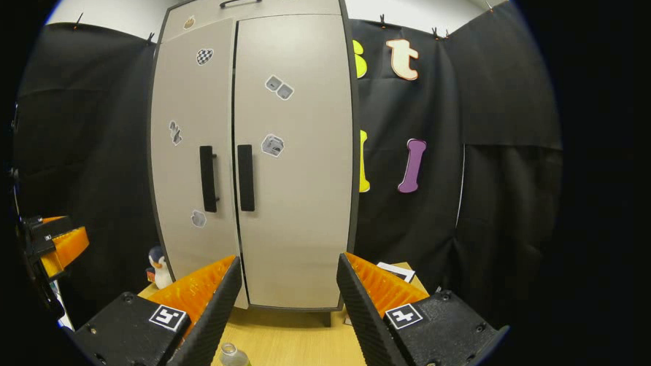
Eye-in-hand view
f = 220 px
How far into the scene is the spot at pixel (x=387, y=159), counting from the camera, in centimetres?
approx. 103.1 cm
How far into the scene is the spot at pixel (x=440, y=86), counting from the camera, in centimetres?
approx. 97.4 cm
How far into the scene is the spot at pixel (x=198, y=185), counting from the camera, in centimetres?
approx. 43.2 cm
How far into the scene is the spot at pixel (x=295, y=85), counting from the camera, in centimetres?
approx. 40.4 cm
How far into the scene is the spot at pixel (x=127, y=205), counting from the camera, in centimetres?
approx. 73.2 cm
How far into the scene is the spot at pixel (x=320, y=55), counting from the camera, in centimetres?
approx. 39.3 cm
